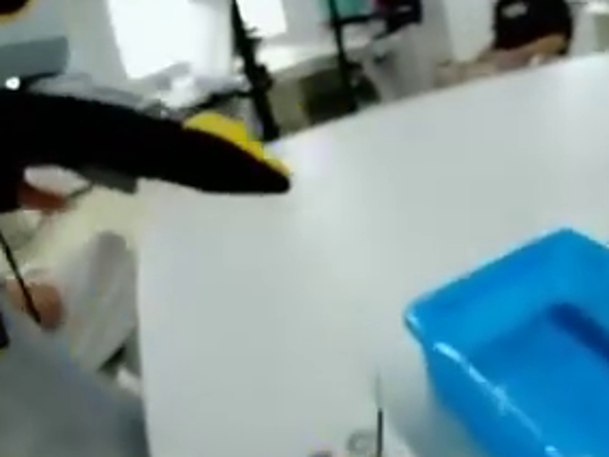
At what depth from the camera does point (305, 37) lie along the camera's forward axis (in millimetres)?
4083

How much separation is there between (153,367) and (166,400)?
1.69 inches

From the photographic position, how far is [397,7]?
222.9 cm

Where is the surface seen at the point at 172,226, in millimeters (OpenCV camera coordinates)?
(-169, -3, 565)

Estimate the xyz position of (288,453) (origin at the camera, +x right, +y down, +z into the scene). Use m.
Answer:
(-0.012, 0.122, 0.226)

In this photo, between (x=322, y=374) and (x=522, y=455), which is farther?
(x=322, y=374)

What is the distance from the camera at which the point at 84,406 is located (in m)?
0.252

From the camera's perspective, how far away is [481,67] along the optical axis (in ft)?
6.375

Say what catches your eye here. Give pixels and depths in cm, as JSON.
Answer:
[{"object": "blue container", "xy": [603, 382], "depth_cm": 19.5}]

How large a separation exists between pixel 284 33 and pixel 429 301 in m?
4.253

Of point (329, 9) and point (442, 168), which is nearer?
point (442, 168)

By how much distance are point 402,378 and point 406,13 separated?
7.916ft

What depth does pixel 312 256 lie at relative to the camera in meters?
0.406

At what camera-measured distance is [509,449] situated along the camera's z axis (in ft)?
0.540

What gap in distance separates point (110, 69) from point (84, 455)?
13.625 feet

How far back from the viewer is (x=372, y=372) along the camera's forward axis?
0.263 metres

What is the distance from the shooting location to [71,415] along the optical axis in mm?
242
